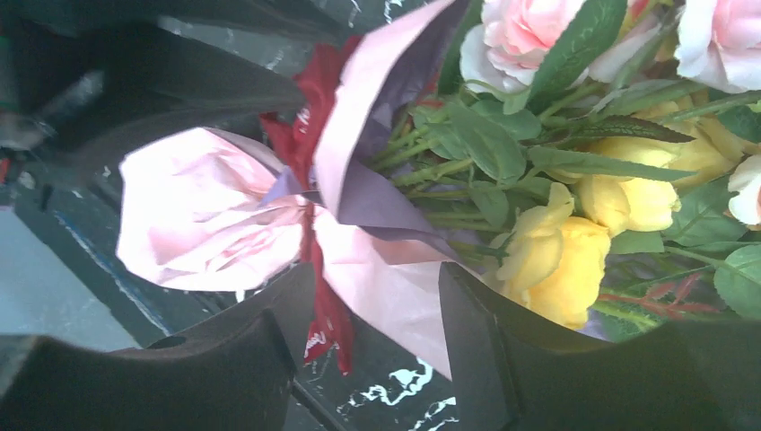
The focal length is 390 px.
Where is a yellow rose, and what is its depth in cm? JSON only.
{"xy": [547, 277], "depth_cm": 13.6}
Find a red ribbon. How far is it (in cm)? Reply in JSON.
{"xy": [294, 138], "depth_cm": 22.4}
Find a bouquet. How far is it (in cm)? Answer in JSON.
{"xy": [519, 141], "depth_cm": 14.7}
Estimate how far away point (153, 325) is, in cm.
41.0
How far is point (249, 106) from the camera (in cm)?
18.6
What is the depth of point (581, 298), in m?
0.132
